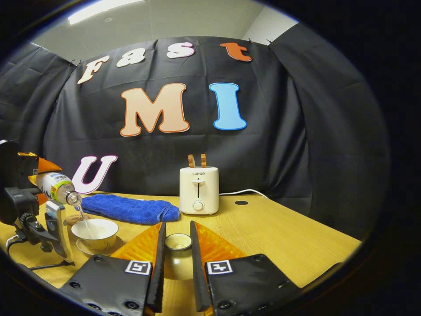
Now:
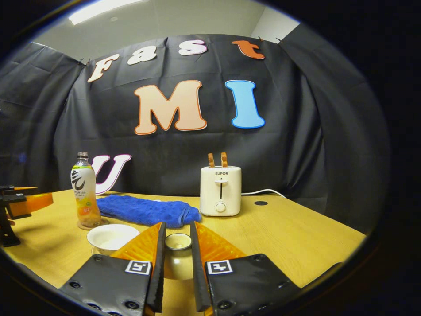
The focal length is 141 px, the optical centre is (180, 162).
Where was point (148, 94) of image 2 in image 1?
[134, 97]
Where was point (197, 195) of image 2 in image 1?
[178, 194]
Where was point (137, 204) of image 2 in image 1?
[120, 202]
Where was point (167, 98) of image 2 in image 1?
[152, 101]
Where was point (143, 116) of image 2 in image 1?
[128, 118]
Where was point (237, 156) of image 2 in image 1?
[218, 157]
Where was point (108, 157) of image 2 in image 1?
[95, 157]
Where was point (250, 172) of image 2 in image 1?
[231, 172]
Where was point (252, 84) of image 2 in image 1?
[236, 86]
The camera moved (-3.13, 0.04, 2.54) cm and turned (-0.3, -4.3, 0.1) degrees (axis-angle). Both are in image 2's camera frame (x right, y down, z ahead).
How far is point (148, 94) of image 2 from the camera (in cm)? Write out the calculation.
Match in image 1: (134, 97)
Lens distortion: too large to triangulate
Depth: about 70.2 cm
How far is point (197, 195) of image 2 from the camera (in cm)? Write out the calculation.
Match in image 1: (178, 194)
Lens distortion: too large to triangulate
Depth: about 71.8 cm
